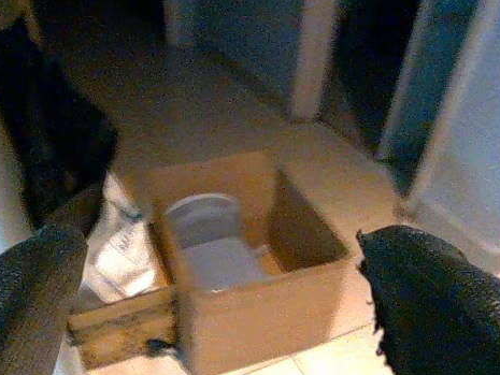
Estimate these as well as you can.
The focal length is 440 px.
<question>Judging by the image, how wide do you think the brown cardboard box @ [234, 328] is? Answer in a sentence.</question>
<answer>The real width of the brown cardboard box @ [234, 328] is roughly 31.0cm.</answer>
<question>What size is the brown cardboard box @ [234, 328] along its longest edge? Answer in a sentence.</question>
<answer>A ruler laid along the brown cardboard box @ [234, 328] would read about 43.8cm.</answer>
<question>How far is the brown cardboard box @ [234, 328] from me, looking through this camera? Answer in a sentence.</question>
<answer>The brown cardboard box @ [234, 328] lies at roughly 78.7cm from the camera.</answer>
